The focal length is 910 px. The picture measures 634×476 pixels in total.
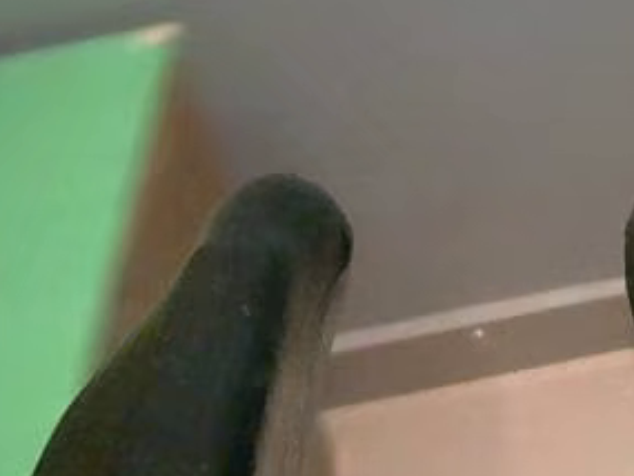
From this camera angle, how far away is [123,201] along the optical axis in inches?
20.46

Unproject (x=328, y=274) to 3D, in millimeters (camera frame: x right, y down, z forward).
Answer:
(1, 4, 96)

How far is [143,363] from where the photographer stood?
6.8 cm

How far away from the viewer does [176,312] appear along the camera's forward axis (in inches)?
2.86

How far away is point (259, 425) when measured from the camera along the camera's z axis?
64mm

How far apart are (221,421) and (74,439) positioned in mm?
10

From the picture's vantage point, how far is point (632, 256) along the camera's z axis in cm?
10.0

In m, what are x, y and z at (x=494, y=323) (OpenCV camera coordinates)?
(0.181, 0.086, 0.913)

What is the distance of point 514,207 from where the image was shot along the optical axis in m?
0.838

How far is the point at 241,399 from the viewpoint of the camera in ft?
0.212

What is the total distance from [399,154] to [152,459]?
74.8 centimetres

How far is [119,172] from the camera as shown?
0.544 m

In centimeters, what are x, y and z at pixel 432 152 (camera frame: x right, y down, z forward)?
(10.4, -7.7, 79.9)

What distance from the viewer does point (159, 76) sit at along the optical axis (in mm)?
623
